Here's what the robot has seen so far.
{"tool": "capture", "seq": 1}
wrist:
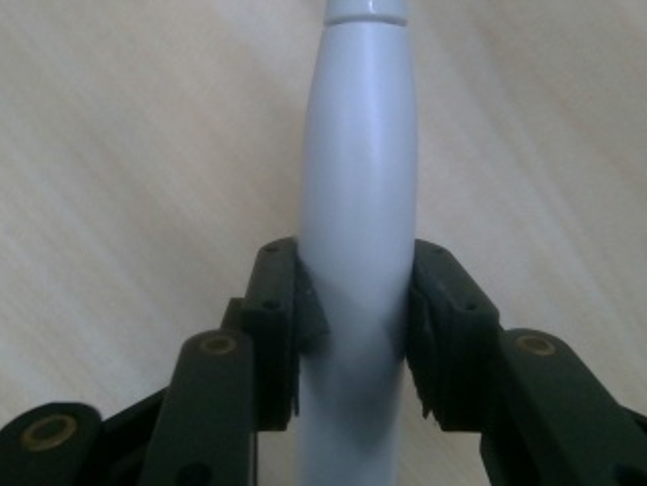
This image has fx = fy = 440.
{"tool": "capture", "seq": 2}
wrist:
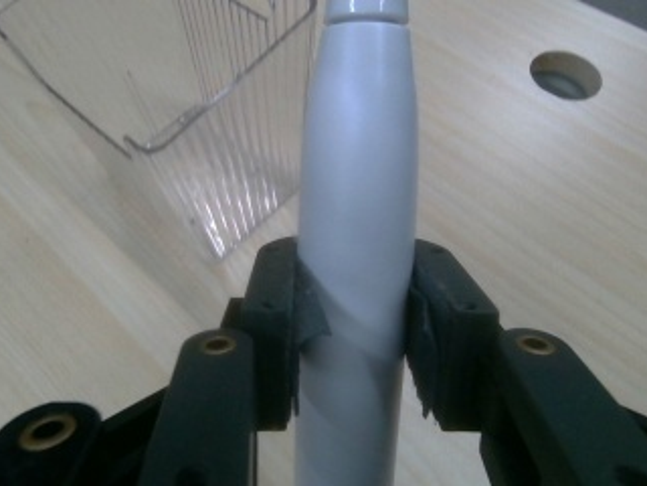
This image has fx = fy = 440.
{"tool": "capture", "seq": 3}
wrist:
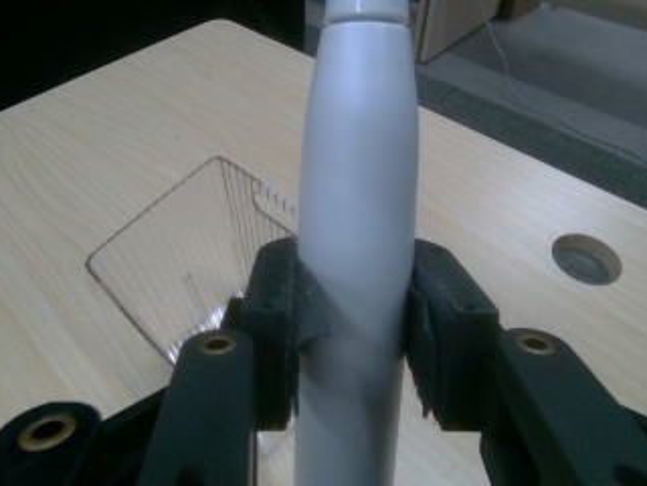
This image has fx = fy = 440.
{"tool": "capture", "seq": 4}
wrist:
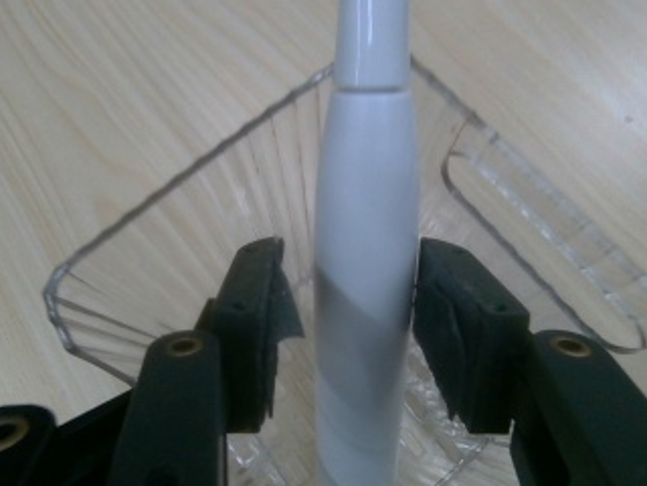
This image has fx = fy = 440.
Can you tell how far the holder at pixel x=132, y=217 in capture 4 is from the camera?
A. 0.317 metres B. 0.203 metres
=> B.
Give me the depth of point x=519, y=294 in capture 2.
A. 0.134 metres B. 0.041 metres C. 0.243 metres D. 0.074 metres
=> C.
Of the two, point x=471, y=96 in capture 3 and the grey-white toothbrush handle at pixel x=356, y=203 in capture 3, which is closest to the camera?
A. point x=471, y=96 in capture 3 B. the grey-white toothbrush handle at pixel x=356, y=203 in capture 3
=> B.
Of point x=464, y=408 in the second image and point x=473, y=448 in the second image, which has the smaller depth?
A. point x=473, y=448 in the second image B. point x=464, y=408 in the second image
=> B.
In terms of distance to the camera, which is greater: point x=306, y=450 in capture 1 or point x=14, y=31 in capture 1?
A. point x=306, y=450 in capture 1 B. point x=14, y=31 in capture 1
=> B.
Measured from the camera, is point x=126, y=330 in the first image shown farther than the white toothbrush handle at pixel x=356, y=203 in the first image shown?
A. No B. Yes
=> B.
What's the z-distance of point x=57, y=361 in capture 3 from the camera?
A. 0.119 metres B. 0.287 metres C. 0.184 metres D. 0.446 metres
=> B.
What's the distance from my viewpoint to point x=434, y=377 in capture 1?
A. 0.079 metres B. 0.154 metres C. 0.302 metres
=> A.
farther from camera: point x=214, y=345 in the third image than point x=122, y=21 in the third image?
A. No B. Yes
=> A.
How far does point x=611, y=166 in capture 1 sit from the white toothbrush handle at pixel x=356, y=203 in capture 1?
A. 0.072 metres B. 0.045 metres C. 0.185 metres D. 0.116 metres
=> D.
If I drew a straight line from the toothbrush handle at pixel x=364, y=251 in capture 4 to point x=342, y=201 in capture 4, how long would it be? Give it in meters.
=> 0.010 metres.
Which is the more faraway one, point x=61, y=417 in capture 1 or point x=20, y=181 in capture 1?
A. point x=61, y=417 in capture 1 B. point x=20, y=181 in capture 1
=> B.
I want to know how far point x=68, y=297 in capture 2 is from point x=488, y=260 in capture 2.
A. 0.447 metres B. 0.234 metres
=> B.
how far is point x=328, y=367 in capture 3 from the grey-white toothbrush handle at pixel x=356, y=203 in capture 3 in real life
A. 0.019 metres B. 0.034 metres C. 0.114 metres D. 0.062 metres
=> B.
